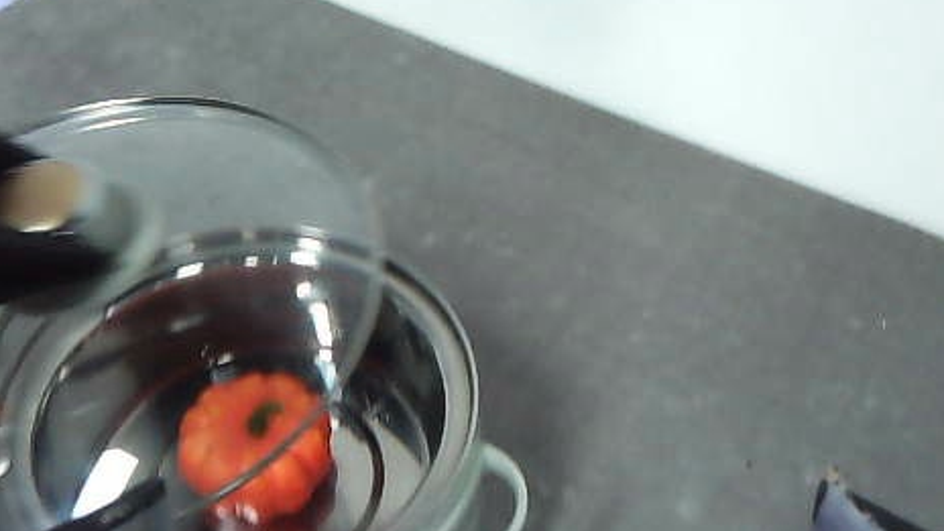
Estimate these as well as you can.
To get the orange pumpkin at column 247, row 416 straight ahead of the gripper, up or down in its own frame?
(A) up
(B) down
B
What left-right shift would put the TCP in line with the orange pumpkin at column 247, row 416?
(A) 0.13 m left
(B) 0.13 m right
A
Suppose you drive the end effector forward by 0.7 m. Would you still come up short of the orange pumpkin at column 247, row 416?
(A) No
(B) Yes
A
